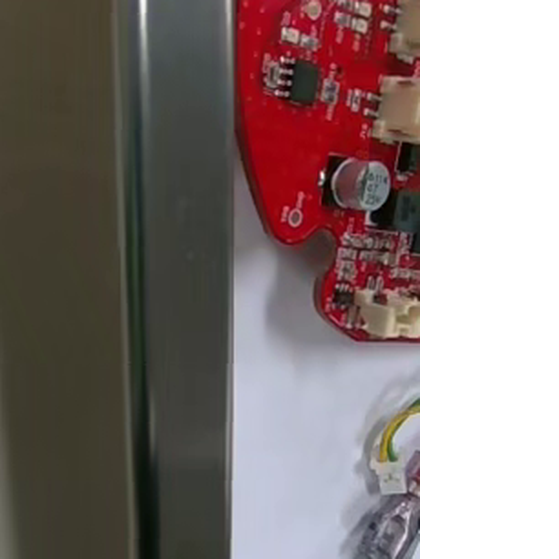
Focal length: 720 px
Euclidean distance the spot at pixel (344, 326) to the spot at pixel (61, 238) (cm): 5.9
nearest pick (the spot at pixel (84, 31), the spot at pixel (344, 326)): spot at pixel (84, 31)
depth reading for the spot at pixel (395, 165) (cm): 13.6
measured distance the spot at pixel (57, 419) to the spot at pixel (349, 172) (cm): 6.5
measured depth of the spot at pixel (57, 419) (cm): 10.9
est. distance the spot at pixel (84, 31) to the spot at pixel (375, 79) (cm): 5.3
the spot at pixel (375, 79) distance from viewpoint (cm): 13.0
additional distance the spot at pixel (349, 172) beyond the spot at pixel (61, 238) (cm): 2.3
